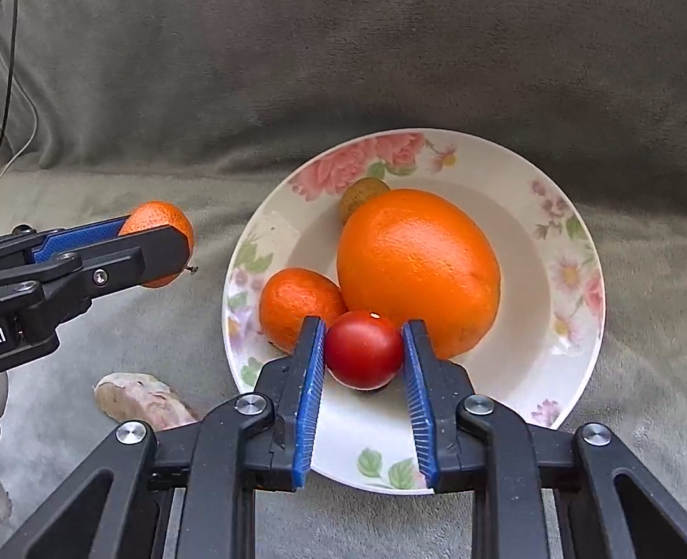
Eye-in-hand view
Q1. Depth estimate for the grey blanket at (421, 18), please.
A1. 143 millimeters

Q2. Which object, point (606, 208) or the floral plate at (562, 217), has more distance to the camera?
A2. point (606, 208)

Q3. Relative to the camera, is the red tomato at (363, 359) nearer than point (506, 187)?
A3. yes

Q4. Checking: how far is point (133, 375) from my camera right now?
A4. 199 millimeters

